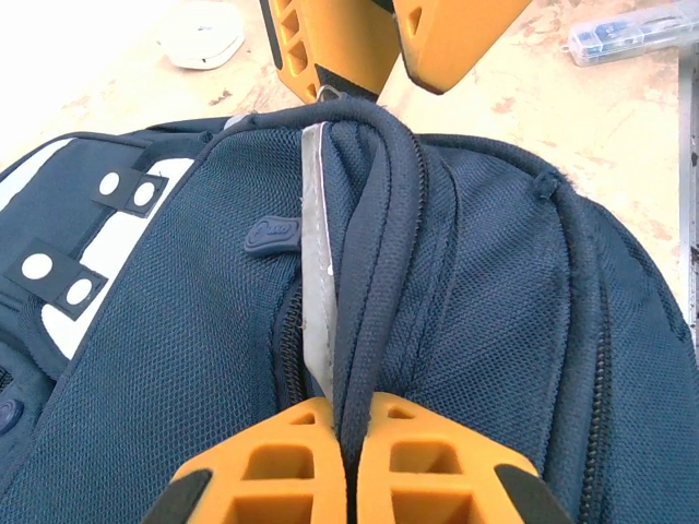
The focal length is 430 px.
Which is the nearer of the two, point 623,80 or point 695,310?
point 695,310

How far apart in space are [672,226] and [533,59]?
0.21 metres

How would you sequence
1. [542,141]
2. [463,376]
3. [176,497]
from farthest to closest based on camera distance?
[542,141], [463,376], [176,497]

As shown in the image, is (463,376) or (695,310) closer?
(463,376)

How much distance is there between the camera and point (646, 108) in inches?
12.61

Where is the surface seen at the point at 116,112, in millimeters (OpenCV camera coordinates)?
(-289, -188, 535)

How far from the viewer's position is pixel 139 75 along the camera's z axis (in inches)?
23.05

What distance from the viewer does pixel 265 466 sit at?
7.1 centimetres

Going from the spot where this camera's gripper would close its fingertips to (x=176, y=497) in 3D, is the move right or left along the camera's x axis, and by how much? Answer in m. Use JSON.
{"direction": "left", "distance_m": 0.025}

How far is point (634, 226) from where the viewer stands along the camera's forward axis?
10.41 inches

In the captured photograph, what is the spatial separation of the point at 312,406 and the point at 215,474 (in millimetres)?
27

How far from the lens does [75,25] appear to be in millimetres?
606

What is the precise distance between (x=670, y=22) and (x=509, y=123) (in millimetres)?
170

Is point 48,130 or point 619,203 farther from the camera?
point 48,130

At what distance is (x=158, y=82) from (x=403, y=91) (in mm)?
344

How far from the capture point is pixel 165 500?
2.20 inches

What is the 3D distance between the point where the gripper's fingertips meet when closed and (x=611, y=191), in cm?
27.1

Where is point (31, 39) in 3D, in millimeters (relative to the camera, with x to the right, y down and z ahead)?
(-418, -295, 563)

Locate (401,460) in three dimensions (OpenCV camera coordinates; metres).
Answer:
(0.009, 0.033, 0.071)

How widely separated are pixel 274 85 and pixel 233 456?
18.72 inches

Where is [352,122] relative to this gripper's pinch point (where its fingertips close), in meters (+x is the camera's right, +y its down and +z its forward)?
(0.000, -0.070, 0.017)

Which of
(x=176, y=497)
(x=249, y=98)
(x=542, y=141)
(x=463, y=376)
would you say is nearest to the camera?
(x=176, y=497)

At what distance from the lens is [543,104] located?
35.1cm

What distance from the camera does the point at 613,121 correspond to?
12.63 inches

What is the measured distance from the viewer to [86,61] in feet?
2.06

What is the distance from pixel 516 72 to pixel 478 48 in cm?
32.2

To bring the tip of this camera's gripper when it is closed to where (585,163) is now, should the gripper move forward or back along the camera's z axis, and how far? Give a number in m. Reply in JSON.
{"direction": "forward", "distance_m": 0.210}
